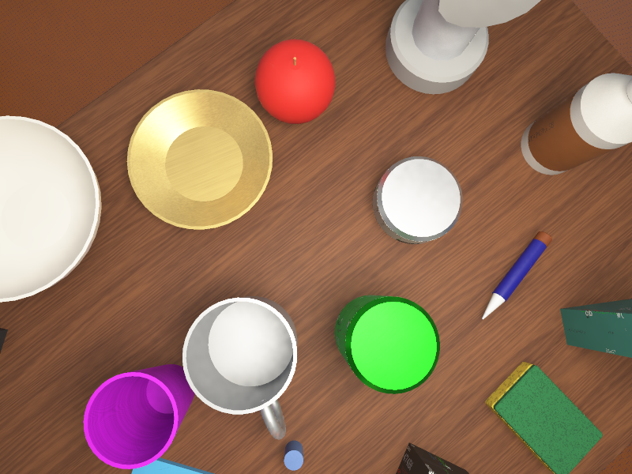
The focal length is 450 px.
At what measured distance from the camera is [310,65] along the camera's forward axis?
1.334 feet

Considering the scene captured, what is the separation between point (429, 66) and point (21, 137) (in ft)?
1.328

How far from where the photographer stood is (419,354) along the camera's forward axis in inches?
13.44

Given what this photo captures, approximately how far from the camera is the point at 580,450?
42.0cm

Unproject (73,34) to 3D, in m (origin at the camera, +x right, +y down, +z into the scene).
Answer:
(-0.780, -0.653, 1.437)

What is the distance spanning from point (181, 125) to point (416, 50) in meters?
0.252

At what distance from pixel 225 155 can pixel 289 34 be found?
0.152 meters

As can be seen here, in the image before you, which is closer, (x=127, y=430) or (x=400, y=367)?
(x=400, y=367)

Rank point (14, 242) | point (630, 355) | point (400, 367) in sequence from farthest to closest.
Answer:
point (14, 242), point (630, 355), point (400, 367)

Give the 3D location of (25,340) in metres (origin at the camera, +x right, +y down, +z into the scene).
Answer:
(-0.284, 0.101, 0.437)

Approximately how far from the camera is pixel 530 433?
420mm

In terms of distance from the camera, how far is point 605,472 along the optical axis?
1.341 m

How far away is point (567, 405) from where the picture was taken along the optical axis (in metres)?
0.424

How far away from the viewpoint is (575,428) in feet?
1.385

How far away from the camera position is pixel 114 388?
361 mm

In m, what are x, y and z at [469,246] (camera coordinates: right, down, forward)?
(0.160, 0.009, 0.465)

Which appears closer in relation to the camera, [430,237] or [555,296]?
[430,237]

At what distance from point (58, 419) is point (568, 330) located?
50.9cm

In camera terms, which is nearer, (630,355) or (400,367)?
(400,367)

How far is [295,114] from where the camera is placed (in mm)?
425

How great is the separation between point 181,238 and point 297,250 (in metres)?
0.119

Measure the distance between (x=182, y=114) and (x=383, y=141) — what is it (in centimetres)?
21.1

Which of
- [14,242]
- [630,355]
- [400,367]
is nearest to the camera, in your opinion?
[400,367]
